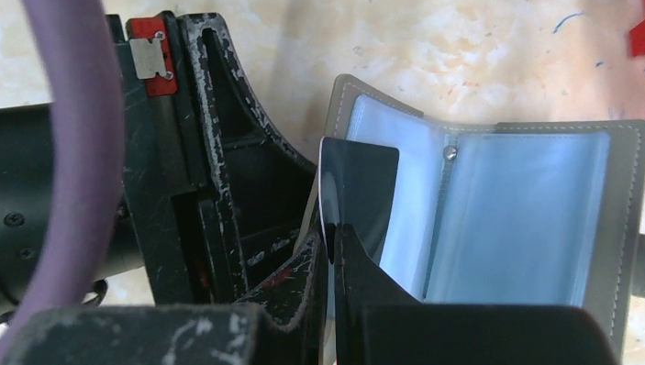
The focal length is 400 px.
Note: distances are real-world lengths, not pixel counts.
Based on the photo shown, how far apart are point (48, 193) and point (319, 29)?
0.15 m

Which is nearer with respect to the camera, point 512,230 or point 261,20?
point 512,230

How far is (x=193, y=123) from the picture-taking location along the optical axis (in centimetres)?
11.7

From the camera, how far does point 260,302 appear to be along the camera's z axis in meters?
0.08

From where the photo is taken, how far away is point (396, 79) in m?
0.20

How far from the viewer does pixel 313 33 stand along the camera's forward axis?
0.21m

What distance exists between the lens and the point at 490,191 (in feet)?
0.58

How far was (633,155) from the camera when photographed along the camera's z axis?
149 mm

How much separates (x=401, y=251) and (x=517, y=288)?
50mm

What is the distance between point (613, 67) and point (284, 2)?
0.569 ft

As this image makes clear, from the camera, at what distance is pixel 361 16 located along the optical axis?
209mm

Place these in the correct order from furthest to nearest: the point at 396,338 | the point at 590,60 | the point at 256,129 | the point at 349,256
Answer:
the point at 590,60 → the point at 256,129 → the point at 349,256 → the point at 396,338

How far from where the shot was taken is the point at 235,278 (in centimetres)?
13.1

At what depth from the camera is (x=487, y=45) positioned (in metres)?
0.20

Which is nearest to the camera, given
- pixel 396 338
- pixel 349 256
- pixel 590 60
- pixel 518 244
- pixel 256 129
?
pixel 396 338

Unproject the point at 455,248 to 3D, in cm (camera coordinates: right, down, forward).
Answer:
(6.1, 3.0, 17.9)

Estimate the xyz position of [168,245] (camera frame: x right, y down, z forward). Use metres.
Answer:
(-0.044, 0.018, 0.116)

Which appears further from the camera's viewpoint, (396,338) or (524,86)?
(524,86)

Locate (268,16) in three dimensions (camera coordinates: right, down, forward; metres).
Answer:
(-0.029, -0.090, 0.216)

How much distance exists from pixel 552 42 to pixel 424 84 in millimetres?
69

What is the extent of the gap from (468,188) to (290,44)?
119 millimetres

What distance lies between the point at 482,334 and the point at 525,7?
0.711ft

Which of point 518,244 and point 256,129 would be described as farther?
point 518,244
